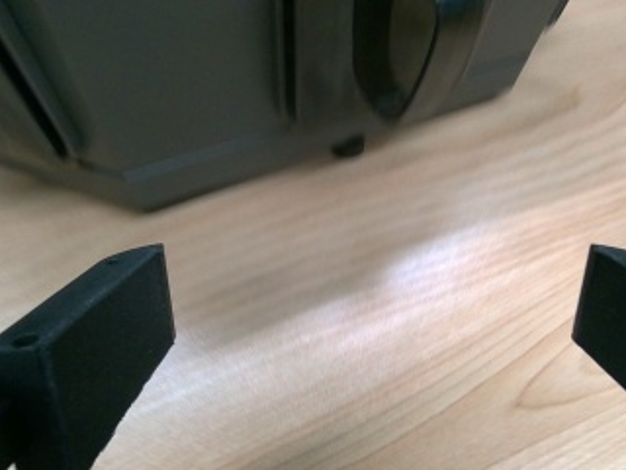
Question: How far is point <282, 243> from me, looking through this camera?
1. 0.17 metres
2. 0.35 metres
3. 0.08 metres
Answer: 1

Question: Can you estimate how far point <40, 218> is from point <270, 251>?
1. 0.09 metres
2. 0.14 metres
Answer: 1

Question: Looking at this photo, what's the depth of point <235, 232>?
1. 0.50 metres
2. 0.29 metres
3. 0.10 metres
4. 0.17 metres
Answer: 4

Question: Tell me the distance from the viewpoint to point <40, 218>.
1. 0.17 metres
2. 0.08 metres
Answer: 1

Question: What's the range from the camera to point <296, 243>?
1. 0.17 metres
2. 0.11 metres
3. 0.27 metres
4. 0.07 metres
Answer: 1

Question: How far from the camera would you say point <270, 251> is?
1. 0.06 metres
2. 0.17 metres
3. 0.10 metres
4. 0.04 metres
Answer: 2

